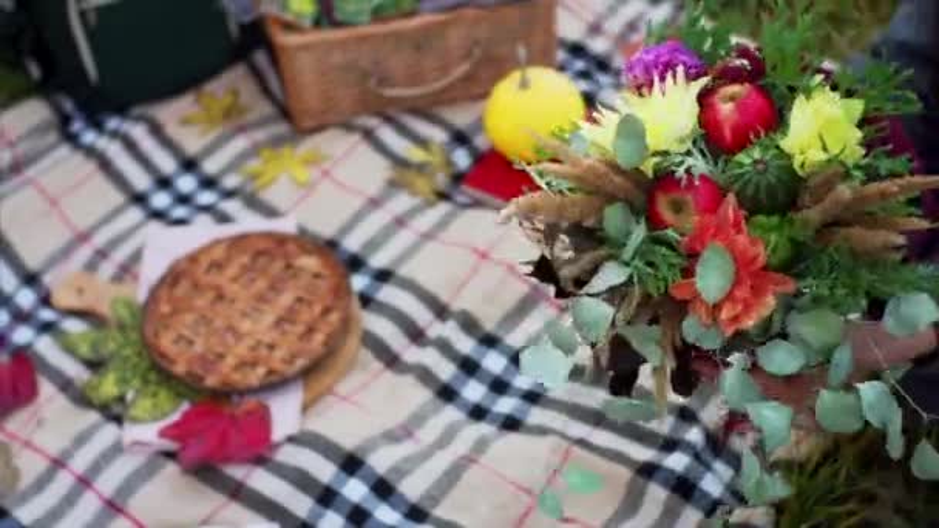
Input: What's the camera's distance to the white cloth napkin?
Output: around 251 cm
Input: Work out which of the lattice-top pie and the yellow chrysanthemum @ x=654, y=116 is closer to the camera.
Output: the yellow chrysanthemum
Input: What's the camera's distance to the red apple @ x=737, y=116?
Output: around 173 cm
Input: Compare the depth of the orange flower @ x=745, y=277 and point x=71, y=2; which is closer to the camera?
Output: the orange flower @ x=745, y=277
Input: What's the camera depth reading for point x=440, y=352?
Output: around 237 cm
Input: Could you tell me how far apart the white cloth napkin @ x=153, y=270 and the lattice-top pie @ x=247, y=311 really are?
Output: around 20 cm
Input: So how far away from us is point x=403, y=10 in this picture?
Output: around 266 cm
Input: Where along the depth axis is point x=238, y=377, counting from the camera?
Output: around 229 cm
